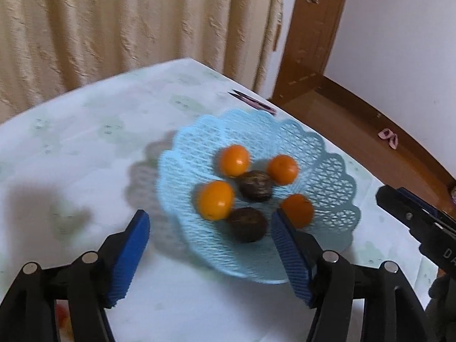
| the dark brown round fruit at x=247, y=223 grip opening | 4 cm |
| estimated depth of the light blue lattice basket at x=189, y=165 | 25 cm |
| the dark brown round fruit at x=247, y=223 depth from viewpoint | 21 cm |
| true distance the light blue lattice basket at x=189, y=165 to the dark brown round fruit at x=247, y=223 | 9 cm |
